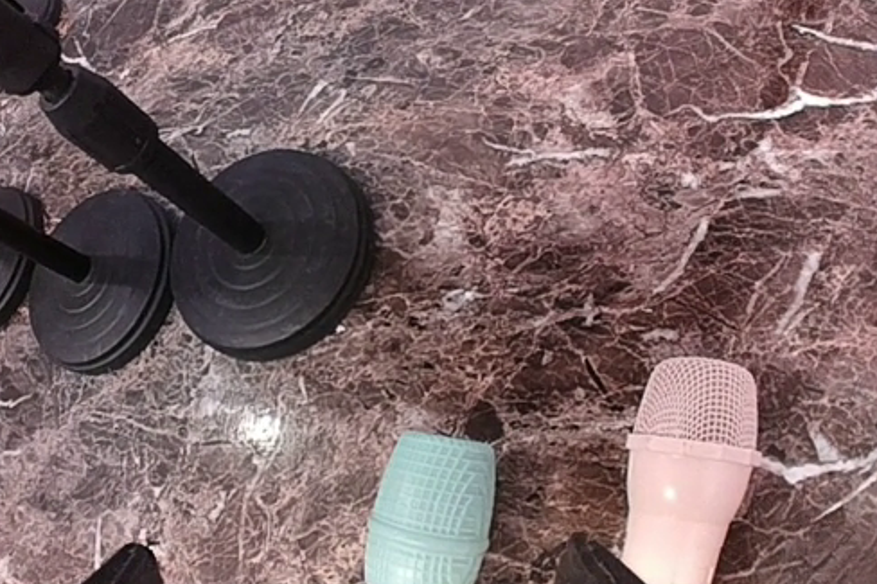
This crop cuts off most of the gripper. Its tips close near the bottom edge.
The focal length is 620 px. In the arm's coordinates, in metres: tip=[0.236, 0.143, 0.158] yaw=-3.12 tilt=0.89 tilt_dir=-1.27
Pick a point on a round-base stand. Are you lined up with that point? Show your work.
Round-base stand: pixel (265, 302)
Spot straight below the gripper: (473, 543)
Error right in the image ~ -0.092 m
Error up in the image ~ 0.105 m
Image right, in the arm's axes = (cos(yaw), sin(yaw)) = (cos(-3.12), sin(-3.12)) = (-1.000, -0.022)
Image up, in the arm's axes = (-sin(yaw), cos(yaw)) = (0.022, -1.000)
Move = error right * image right + error up * image up = -0.092 * (-1.000, -0.022) + 0.105 * (0.022, -1.000) = (0.094, -0.103) m
Target = tip + move = (0.236, 0.143) + (0.094, -0.103) = (0.330, 0.040) m
Length of the move = sqrt(0.094**2 + (-0.103)**2) = 0.139 m
Lined up (within 0.02 m)? 0.139 >= 0.02, so no
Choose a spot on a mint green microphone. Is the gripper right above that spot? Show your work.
Mint green microphone: pixel (430, 525)
Spot straight below the gripper: (473, 543)
Error right in the image ~ -0.013 m
Error up in the image ~ 0.007 m
Image right, in the arm's axes = (cos(yaw), sin(yaw)) = (cos(-3.12), sin(-3.12)) = (-1.000, -0.022)
Image up, in the arm's axes = (-sin(yaw), cos(yaw)) = (0.022, -1.000)
Move = error right * image right + error up * image up = -0.013 * (-1.000, -0.022) + 0.007 * (0.022, -1.000) = (0.013, -0.007) m
Target = tip + move = (0.236, 0.143) + (0.013, -0.007) = (0.249, 0.136) m
Length of the move = sqrt(0.013**2 + (-0.007)**2) = 0.015 m
Lined up (within 0.02 m)? 0.015 < 0.02, so yes
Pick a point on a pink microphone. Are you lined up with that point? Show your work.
Pink microphone: pixel (692, 441)
Spot straight below the gripper: (473, 543)
Error right in the image ~ 0.076 m
Error up in the image ~ 0.027 m
Image right, in the arm's axes = (cos(yaw), sin(yaw)) = (cos(-3.12), sin(-3.12)) = (-1.000, -0.022)
Image up, in the arm's axes = (-sin(yaw), cos(yaw)) = (0.022, -1.000)
Move = error right * image right + error up * image up = 0.076 * (-1.000, -0.022) + 0.027 * (0.022, -1.000) = (-0.075, -0.029) m
Target = tip + move = (0.236, 0.143) + (-0.075, -0.029) = (0.161, 0.114) m
Length of the move = sqrt((-0.075)**2 + (-0.029)**2) = 0.080 m
Lined up (within 0.02 m)? 0.080 >= 0.02, so no
